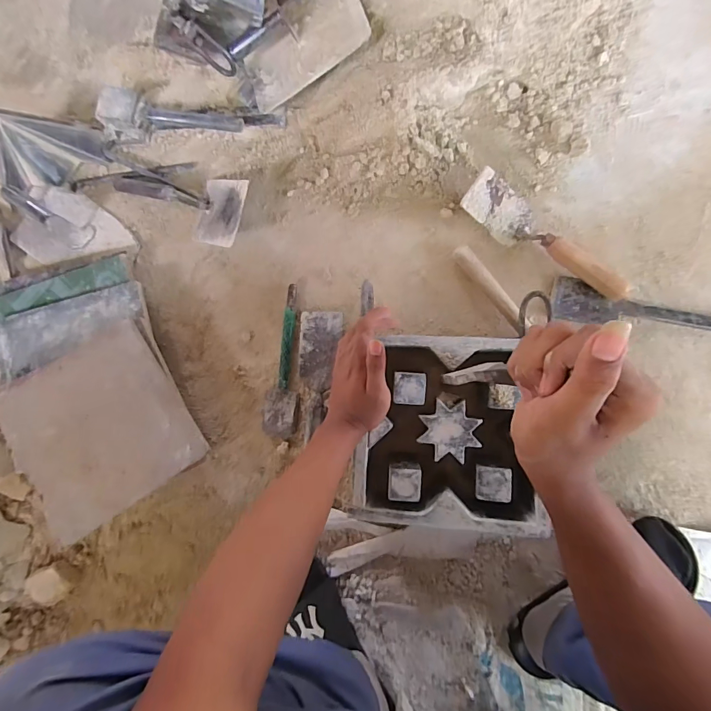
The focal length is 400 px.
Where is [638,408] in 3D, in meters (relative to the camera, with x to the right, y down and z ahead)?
(0.161, 0.030, 0.227)

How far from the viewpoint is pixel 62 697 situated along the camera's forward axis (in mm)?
250

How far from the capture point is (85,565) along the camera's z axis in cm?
66.8

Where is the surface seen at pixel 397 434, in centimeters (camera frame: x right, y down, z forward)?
(6.0, 11.4, 57.6)

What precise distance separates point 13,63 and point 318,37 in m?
0.629

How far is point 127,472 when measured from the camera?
1.991 feet

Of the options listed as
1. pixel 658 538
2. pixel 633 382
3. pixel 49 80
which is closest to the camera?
pixel 633 382

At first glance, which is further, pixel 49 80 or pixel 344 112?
pixel 49 80

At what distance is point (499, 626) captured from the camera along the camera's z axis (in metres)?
0.585

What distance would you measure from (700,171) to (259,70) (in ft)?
2.311

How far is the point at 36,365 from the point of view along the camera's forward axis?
0.645 m

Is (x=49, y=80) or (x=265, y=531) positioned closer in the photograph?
(x=265, y=531)

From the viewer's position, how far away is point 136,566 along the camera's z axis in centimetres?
65.0

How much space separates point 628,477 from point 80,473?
806 millimetres

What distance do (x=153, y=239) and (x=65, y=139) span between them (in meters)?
0.227

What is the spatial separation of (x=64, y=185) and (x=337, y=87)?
0.529m

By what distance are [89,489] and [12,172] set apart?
580 millimetres

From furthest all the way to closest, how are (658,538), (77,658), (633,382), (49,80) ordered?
(49,80), (658,538), (77,658), (633,382)

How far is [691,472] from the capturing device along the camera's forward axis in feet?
1.857

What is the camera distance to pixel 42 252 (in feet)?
2.374

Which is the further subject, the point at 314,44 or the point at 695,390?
the point at 314,44

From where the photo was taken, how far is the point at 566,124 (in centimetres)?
62.1

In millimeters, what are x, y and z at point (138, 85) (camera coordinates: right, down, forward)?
(-393, -489, 723)
